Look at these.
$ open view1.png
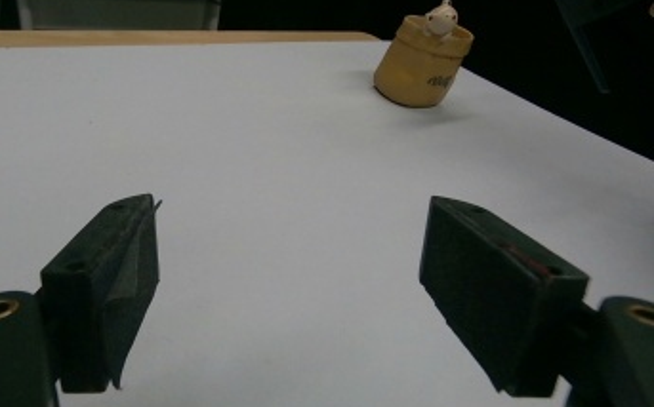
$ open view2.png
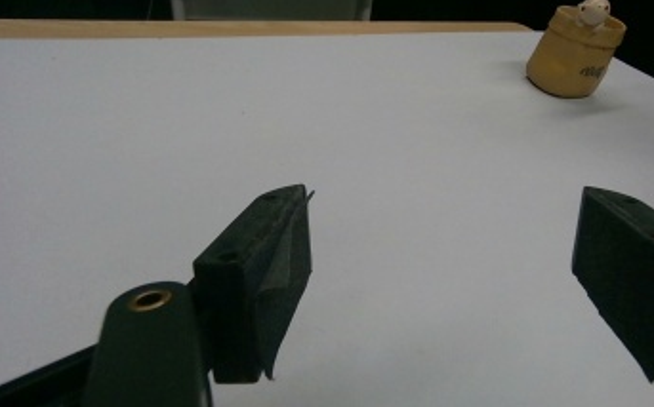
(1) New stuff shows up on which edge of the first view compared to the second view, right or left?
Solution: Right
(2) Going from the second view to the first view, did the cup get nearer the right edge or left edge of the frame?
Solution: Left edge
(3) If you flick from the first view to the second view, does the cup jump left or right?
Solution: Right
